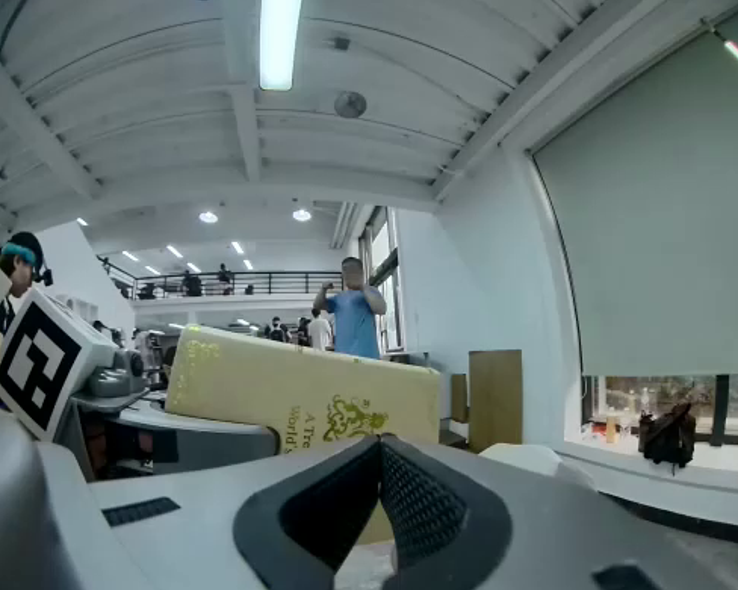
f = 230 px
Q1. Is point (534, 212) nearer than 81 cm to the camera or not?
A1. No

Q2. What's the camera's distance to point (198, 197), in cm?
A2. ~194.3 cm

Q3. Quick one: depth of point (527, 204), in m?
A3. ~1.474 m

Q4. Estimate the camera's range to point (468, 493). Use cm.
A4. ~5.1 cm

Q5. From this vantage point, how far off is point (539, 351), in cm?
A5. ~132.7 cm

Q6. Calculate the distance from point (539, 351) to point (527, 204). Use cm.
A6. ~109.8 cm

